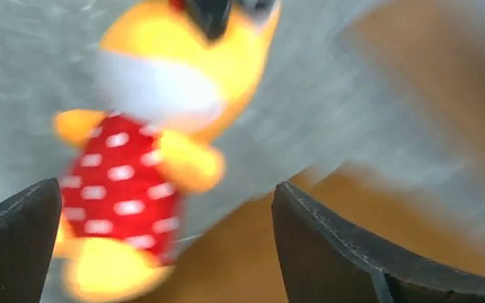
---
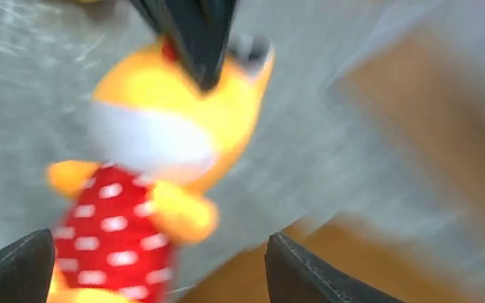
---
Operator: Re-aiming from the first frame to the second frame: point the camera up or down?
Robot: Up
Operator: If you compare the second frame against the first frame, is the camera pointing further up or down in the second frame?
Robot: Up
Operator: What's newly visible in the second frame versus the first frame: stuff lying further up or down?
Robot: Up
